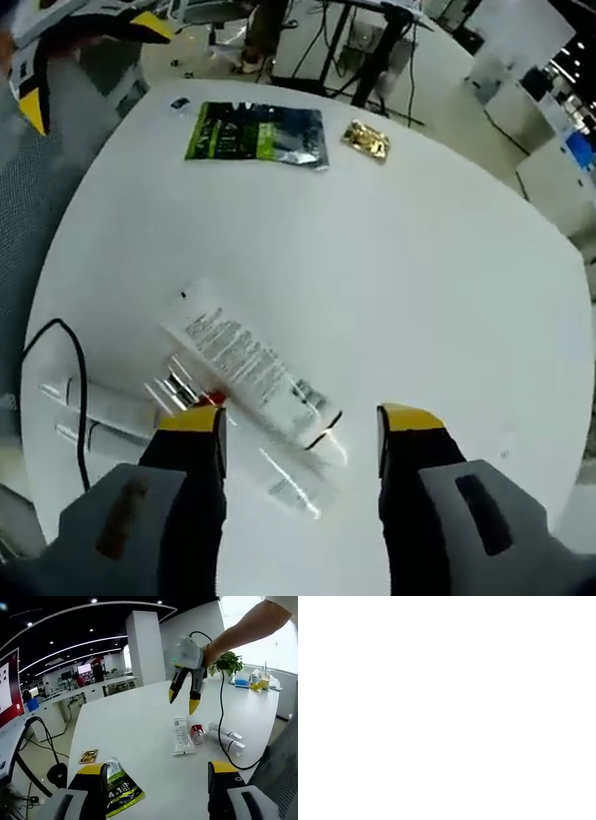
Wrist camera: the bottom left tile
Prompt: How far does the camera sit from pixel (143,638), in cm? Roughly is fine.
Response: 260 centimetres

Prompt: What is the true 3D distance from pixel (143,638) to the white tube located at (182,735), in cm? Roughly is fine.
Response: 293 centimetres

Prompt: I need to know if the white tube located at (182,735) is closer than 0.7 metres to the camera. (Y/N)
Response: Y

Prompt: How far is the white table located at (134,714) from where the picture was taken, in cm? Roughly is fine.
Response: 59 centimetres

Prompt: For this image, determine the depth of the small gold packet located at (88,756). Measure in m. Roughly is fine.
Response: 0.32 metres

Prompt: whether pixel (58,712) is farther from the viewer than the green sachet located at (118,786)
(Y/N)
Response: Y

